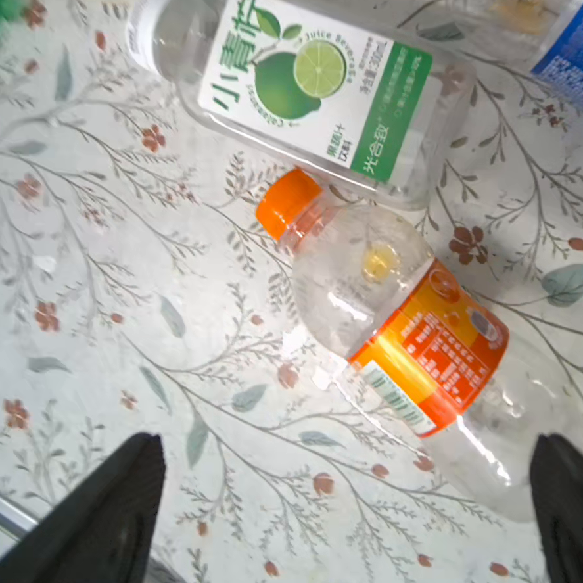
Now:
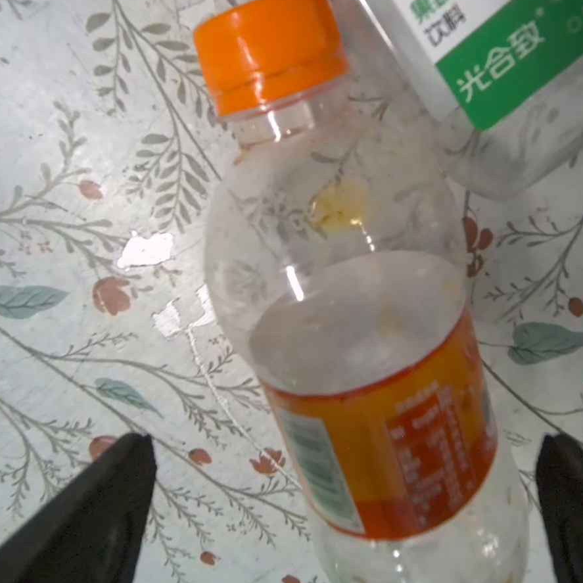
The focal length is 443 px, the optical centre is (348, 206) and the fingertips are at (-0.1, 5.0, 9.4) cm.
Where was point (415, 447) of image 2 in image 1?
[426, 354]
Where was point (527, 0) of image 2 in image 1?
[372, 118]
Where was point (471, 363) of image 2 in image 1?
[449, 299]
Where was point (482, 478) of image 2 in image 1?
[494, 365]
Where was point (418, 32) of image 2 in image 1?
[335, 160]
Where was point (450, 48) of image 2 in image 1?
[352, 158]
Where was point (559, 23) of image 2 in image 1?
[391, 117]
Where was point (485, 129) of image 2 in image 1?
[388, 181]
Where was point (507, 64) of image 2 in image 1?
[380, 148]
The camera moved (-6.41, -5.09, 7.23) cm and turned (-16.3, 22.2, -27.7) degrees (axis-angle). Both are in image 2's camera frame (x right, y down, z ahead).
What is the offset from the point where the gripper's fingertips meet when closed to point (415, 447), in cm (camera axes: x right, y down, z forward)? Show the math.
Match in image 1: (426, 354)
Lens distortion: small
Without the rotation = (426, 354) rotated by (16.3, -22.2, 27.7) degrees = (211, 206)
Shift in y = 206 − 447 = -241 px
Pixels from centre = 206 − 206 = 0 px
Depth = (focal length × move down − pixels from centre × move ahead) / shift = (443 × (-5.09) − 0 × 7.23) / (-241) = (-2254.87 − 0) / (-241) = -2254.87 / (-241) = 9.4 cm
Right of the camera ≈ 1.4 cm
Down from the camera ≈ 4.8 cm
Offset = (right, down, depth) − fingertips = (1.4, 4.8, 9.4) − (-0.1, 5.0, 9.4) = (1.5, -0.2, 0.0) cm
Between the fingers? yes
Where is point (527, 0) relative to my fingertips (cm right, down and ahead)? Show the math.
Match in image 1: (372, 118)
Lens distortion: small
Without the rotation = (372, 118) rotated by (16.3, -22.2, 27.7) degrees = (273, -47)
Shift in x = 273 − 527 = -254 px
Pixels from centre = 273 − 348 = -75 px
Depth = (focal length × move right − pixels from centre × move ahead) / shift = (443 × (-6.41) − (-75) × 7.23) / (-254) = (-2839.63 − (-542.25)) / (-254) = -2297.38 / (-254) = 9.0 cm
Right of the camera ≈ 3.7 cm
Down from the camera ≈ -4.0 cm
Offset = (right, down, depth) − fingertips = (3.7, -4.0, 9.0) − (-0.1, 5.0, 9.4) = (3.8, -9.0, -0.4) cm
Between the fingers? no
